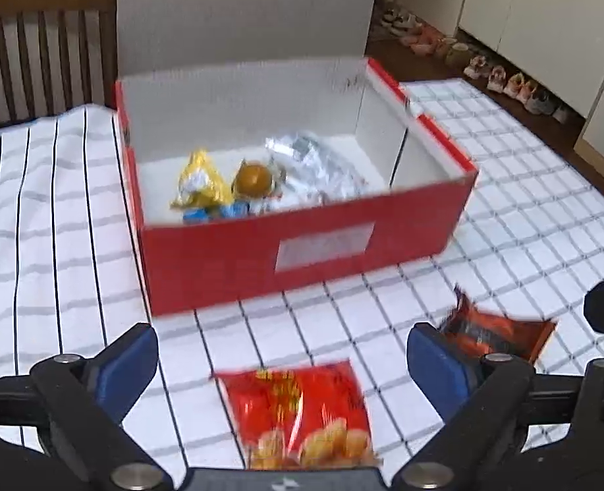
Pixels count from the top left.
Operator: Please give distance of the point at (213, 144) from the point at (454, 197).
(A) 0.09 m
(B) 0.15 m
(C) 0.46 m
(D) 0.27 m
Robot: (D)
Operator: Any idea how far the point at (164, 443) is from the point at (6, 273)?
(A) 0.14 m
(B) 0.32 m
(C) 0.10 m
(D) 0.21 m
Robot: (D)
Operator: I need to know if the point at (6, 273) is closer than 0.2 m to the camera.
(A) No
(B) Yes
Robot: (A)
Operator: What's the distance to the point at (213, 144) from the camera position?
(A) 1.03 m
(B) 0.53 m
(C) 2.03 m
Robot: (B)
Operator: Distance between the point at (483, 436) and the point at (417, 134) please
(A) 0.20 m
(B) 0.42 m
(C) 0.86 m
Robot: (B)
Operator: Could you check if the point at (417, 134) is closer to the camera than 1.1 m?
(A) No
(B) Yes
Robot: (B)
